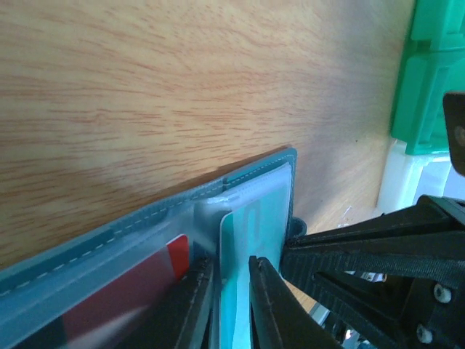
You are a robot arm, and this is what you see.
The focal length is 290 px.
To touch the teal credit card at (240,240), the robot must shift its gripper 3 mm to the right, 5 mm up and 10 mm forward.
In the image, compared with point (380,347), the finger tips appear higher.
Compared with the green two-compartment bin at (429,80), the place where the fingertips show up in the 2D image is lower.
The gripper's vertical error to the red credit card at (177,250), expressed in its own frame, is 16 mm up.
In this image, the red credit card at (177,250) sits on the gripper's left.
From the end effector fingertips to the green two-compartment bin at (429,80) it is 333 mm.
